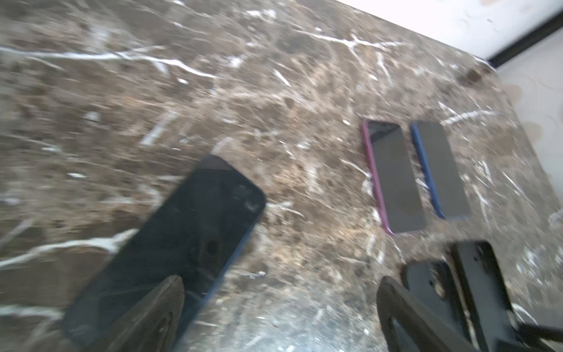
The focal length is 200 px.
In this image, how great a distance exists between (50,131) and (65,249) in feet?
0.289

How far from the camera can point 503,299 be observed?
0.269 meters

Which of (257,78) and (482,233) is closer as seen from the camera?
(257,78)

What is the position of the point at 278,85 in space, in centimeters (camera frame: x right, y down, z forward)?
(0.0, -10.7, 25.0)

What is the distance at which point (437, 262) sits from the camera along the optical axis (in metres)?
0.251

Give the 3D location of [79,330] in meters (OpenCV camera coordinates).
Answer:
(-0.126, 0.091, 0.123)

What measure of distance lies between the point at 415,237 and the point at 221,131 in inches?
10.56

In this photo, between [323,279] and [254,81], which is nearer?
[323,279]

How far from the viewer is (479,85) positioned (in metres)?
0.459

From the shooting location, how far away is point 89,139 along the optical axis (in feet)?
0.534

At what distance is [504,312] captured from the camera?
263mm

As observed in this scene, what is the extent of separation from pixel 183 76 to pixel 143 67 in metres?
0.036

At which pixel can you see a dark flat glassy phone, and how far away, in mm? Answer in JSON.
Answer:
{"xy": [183, 237], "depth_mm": 157}

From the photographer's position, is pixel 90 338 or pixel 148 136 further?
pixel 148 136

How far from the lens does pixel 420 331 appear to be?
6.7 cm

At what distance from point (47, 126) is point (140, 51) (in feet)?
0.337

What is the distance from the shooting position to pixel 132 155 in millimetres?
171

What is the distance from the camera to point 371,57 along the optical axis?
0.341 metres
